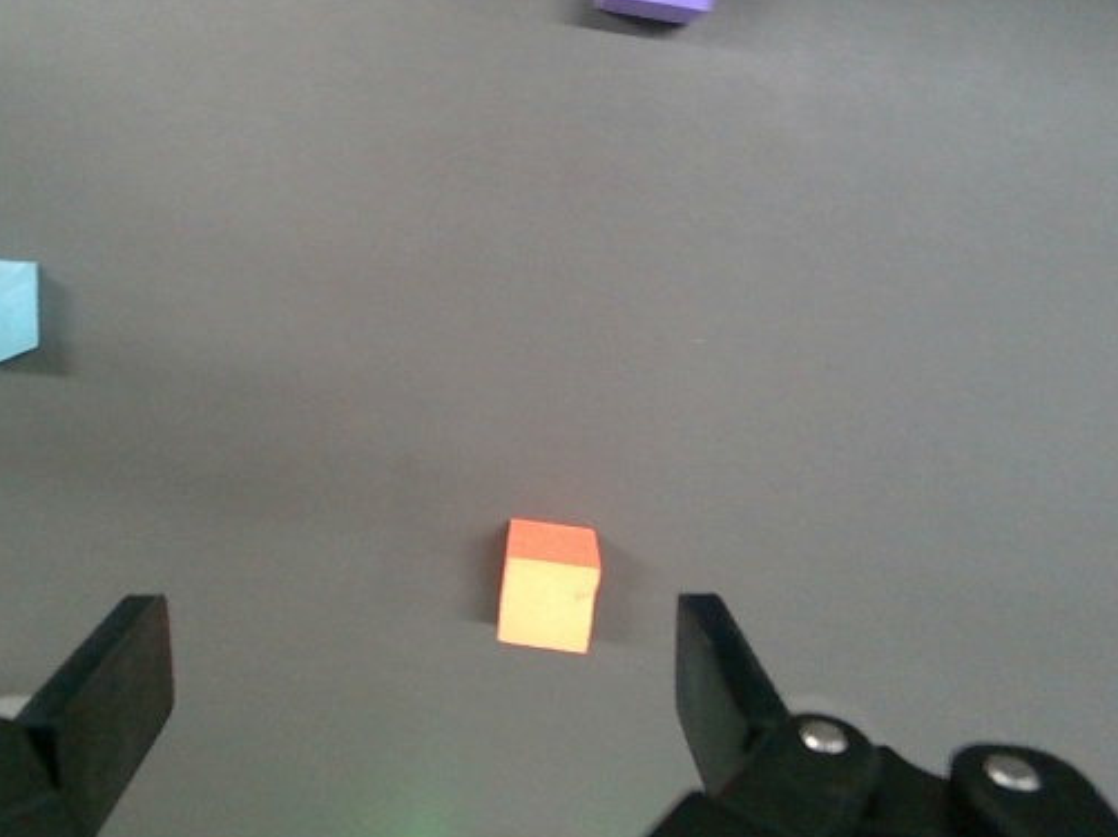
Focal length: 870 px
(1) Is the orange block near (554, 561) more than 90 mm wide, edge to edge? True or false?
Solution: false
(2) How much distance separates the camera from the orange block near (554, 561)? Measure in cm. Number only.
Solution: 57.1
